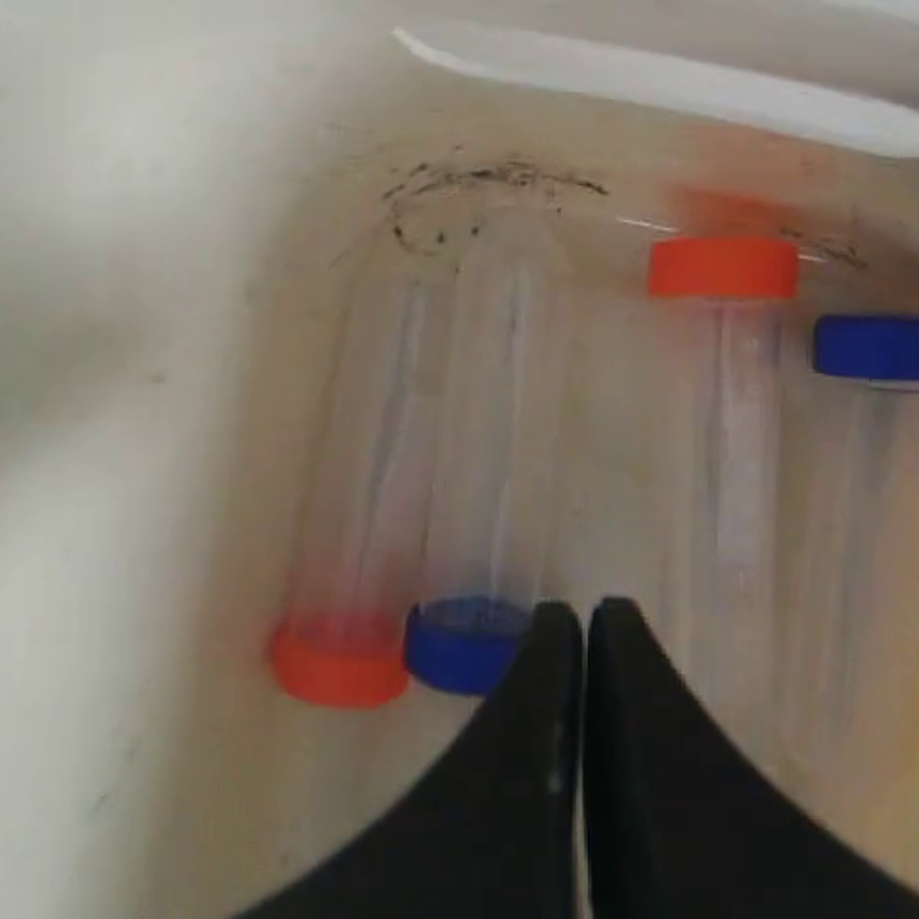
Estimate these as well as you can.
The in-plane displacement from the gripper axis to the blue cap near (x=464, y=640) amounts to 0.032 meters to the left and 0.071 meters down.
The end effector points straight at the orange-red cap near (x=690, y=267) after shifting 0.025 meters to the right and 0.028 meters up.
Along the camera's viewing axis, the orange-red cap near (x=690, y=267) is 0.221 meters out.
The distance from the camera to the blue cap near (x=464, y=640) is 0.251 meters.
